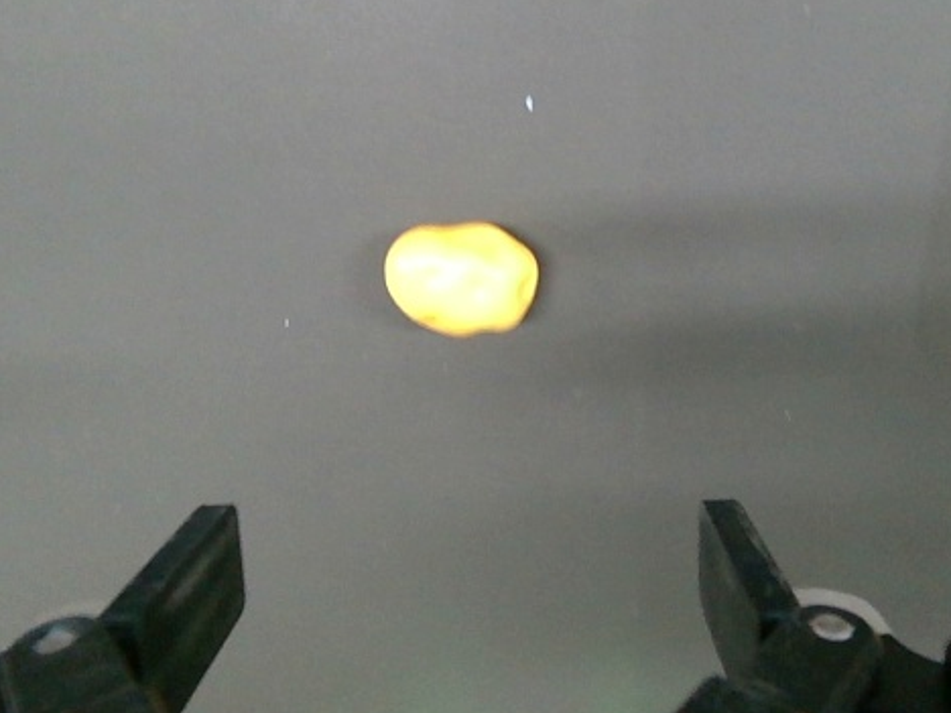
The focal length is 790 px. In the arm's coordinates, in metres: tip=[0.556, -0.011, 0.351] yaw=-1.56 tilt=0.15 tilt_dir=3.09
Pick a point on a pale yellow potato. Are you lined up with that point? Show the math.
Pale yellow potato: pixel (464, 279)
Where the gripper would land: (511, 221)
Offset right in the image ≈ -0.027 m
Offset up in the image ≈ -0.024 m
Image right, in the arm's axes = (cos(yaw), sin(yaw)) = (cos(-1.56), sin(-1.56)) = (0.011, -1.000)
Image up, in the arm's axes = (-sin(yaw), cos(yaw)) = (1.000, 0.011)
Move = offset right × image right + offset up × image up = -0.027 × (0.011, -1.000) + (-0.024) × (1.000, 0.011) = (-0.024, 0.027) m
New position = tip + move = (0.556, -0.011) + (-0.024, 0.027) = (0.532, 0.016) m
Distance to move = √((-0.024)² + 0.027²) = 0.036 m
Lined up (within 0.02 m)? 0.036 ≥ 0.02, so no
